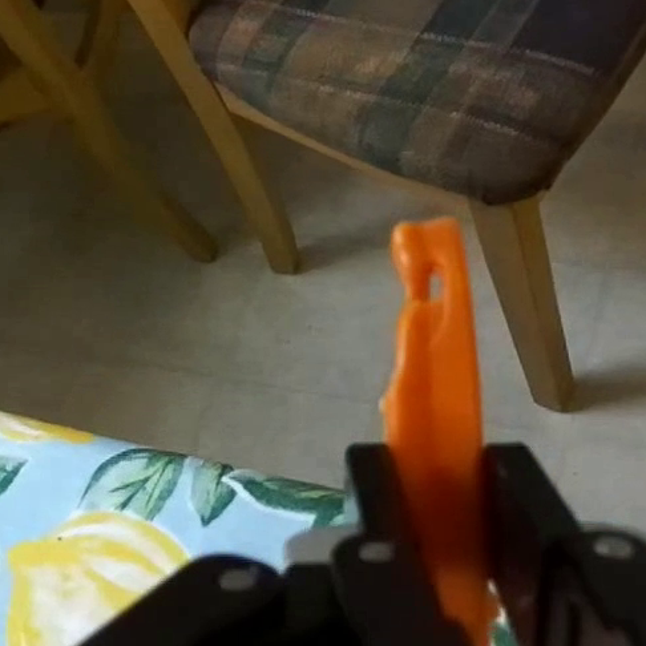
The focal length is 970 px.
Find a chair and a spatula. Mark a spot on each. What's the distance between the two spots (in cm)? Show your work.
Chair: pixel (461, 39), depth ≈ 80.3 cm
Spatula: pixel (437, 355), depth ≈ 16.7 cm
Offset across the image ≈ 31.1 cm
Depth offset = 80.3 - 16.7 = 63.6 cm
Straight-line distance = √(offset across the image² + depth offset²) = √(31.1² + 63.6²) = 70.8 cm
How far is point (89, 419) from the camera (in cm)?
134.0
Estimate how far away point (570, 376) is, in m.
1.10
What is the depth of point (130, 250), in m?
1.45
